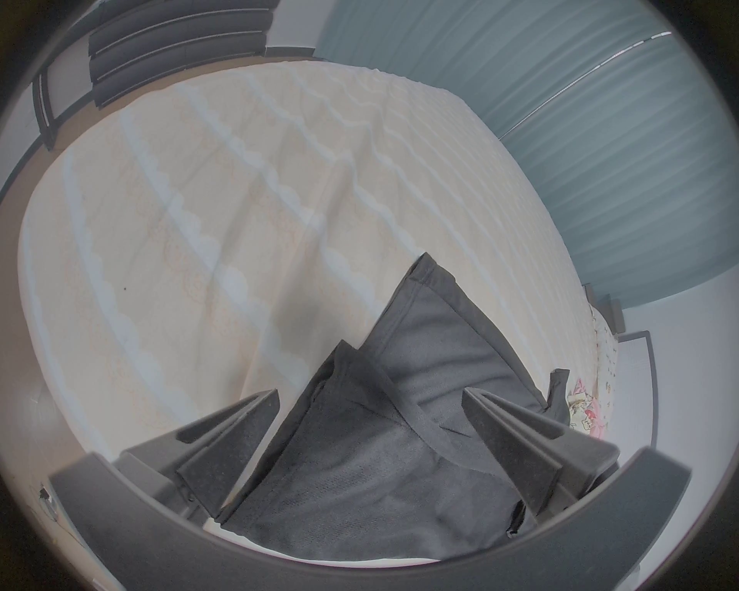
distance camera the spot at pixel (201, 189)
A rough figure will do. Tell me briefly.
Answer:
From the lens, the spot at pixel (201, 189) is about 11 centimetres away.
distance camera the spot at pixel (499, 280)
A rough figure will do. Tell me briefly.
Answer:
From the lens, the spot at pixel (499, 280) is about 27 centimetres away.
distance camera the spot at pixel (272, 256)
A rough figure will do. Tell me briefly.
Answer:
From the lens, the spot at pixel (272, 256) is about 13 centimetres away.
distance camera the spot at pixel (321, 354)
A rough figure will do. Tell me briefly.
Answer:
From the lens, the spot at pixel (321, 354) is about 13 centimetres away.
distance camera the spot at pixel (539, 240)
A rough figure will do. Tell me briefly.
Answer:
From the lens, the spot at pixel (539, 240) is about 48 centimetres away.
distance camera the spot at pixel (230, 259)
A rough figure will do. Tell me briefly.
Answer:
From the lens, the spot at pixel (230, 259) is about 12 centimetres away.
